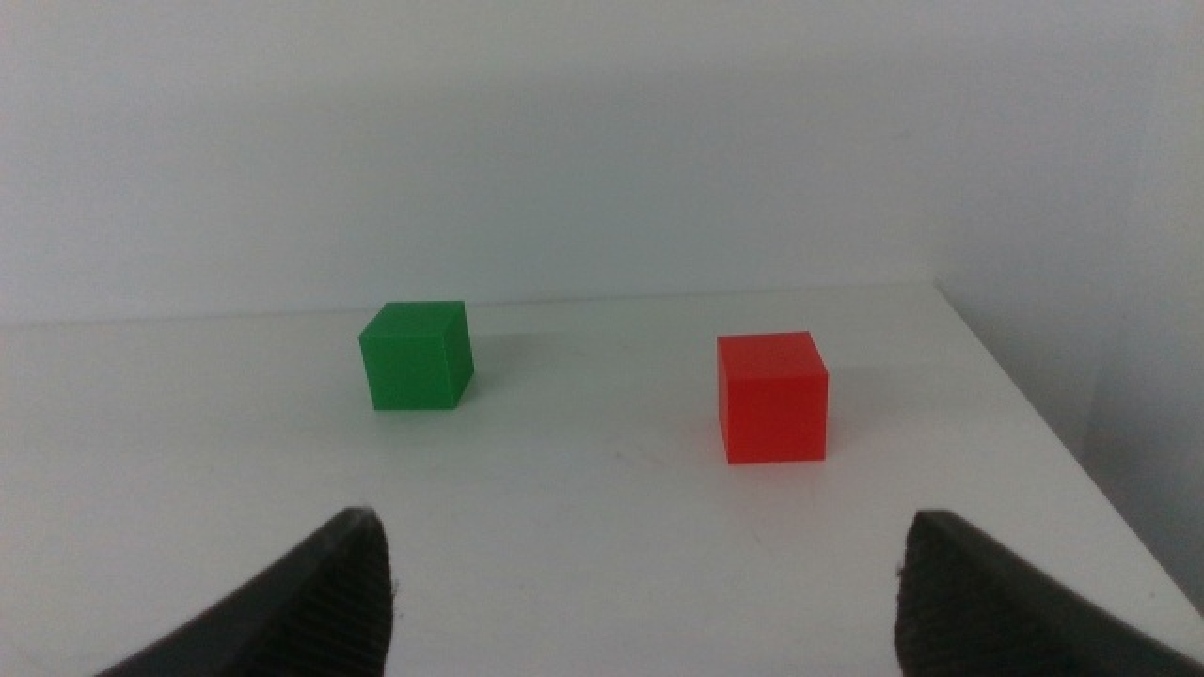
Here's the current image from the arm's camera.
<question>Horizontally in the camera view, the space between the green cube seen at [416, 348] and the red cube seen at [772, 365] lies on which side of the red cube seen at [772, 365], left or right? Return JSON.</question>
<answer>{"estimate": "left"}</answer>
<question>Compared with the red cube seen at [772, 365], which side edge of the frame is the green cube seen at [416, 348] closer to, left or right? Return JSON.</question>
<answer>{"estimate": "left"}</answer>
